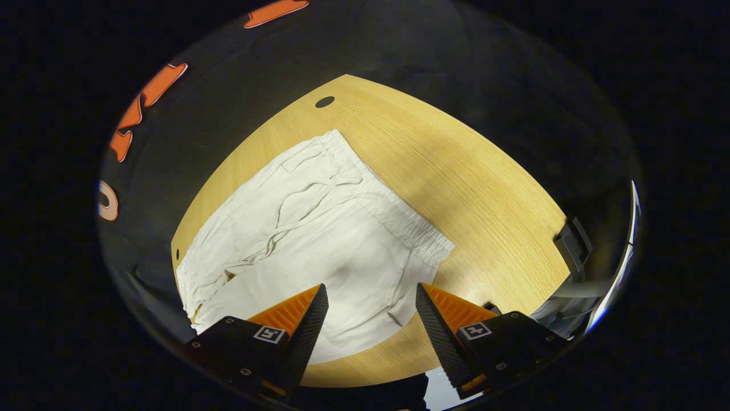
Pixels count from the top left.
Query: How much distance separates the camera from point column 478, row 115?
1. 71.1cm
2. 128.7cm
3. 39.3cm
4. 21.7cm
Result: 3
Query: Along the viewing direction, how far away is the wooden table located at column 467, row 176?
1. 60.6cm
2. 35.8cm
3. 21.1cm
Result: 3
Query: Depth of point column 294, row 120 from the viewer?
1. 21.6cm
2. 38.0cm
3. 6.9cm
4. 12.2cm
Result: 2
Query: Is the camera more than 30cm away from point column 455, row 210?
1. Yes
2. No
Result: 2
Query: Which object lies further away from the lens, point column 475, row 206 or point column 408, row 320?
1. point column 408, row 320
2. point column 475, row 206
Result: 2
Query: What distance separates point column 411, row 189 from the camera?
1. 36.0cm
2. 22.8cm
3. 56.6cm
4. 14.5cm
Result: 2
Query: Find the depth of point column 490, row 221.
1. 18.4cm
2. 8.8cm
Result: 1
